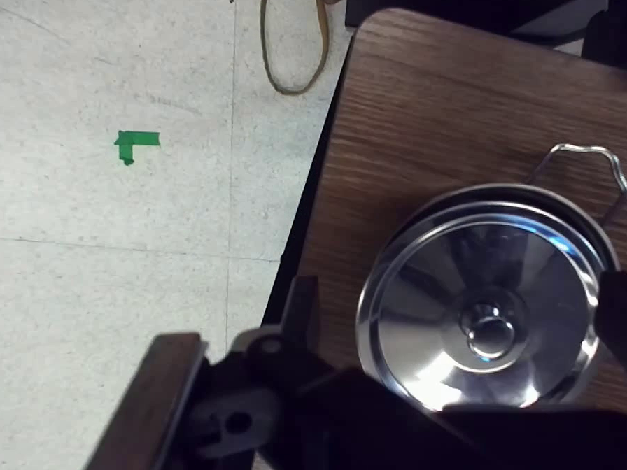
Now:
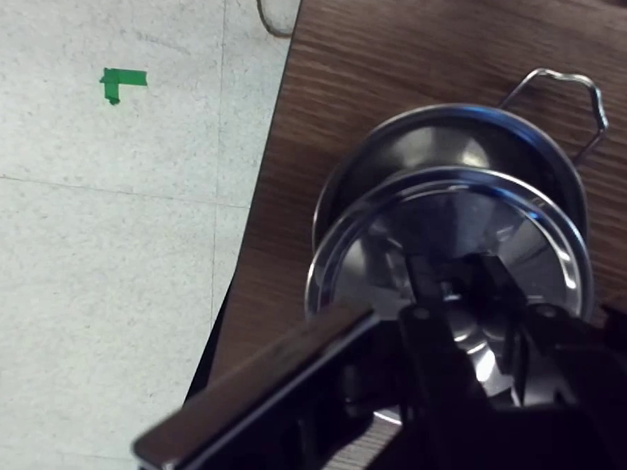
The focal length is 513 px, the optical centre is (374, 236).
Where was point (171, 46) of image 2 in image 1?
[183, 108]
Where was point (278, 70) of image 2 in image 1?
[288, 127]
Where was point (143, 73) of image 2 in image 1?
[156, 134]
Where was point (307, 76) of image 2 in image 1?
[345, 166]
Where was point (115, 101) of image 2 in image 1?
[129, 162]
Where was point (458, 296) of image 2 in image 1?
moved
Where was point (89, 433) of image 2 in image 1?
out of view
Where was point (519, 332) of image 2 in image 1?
on the gripper
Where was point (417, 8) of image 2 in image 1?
[443, 102]
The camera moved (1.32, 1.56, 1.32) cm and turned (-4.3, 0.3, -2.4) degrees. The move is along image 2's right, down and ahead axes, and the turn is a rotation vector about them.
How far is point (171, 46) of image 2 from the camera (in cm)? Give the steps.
In image 1: (183, 108)
Lens distortion: small
Corrected for the turn = (183, 108) rotated by (4.3, -0.3, 2.4) degrees = (182, 58)
Parallax in y = 58 − 46 = 12 px
Pixels from centre = 58 − 236 = -178 px
Depth = (focal length × move down − pixels from centre × move ahead) / parallax = (513 × 1.56 − (-178) × 1.32) / 12 = (800.28 − (-234.96)) / 12 = 1035.24 / 12 = 86.3 cm
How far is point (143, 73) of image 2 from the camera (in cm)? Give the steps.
In image 1: (156, 134)
Lens distortion: small
Corrected for the turn = (156, 134) rotated by (4.3, -0.3, 2.4) degrees = (154, 84)
Parallax in x = 154 − 143 = 11 px
Pixels from centre = 154 − 374 = -220 px
Depth = (focal length × move right − pixels from centre × move ahead) / parallax = (513 × 1.32 − (-220) × 1.32) / 11 = (677.16 − (-290.4)) / 11 = 967.56 / 11 = 88.0 cm
